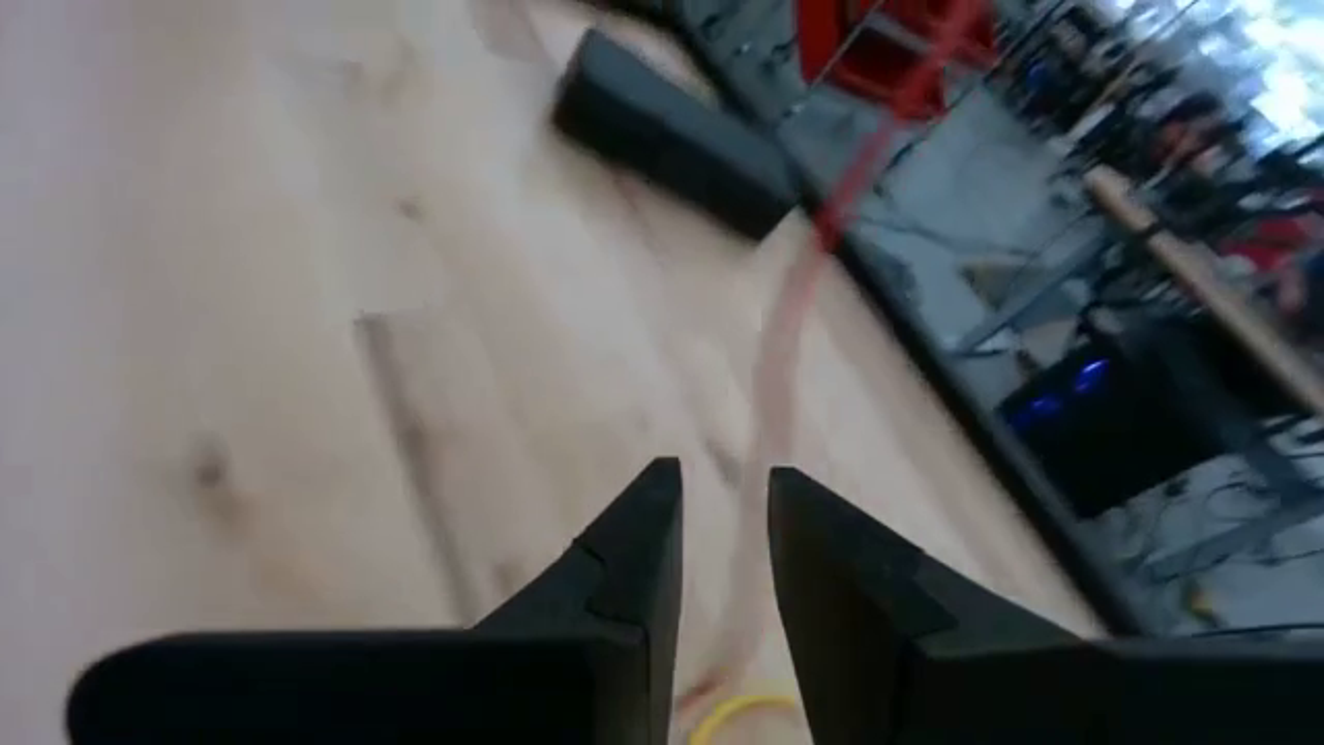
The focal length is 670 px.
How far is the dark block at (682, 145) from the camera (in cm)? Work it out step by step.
Physical span ≈ 15.7 cm
Endpoints: (566, 72), (787, 212)
Span in the image = √((787 - 566)² + (212 - 72)²) = 262 px
Depth = focal length × physical span / span in the image = 670 × 15.7 / 262 = 40.1 cm
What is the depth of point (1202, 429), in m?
1.96
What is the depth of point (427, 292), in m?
0.26
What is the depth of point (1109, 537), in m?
2.26
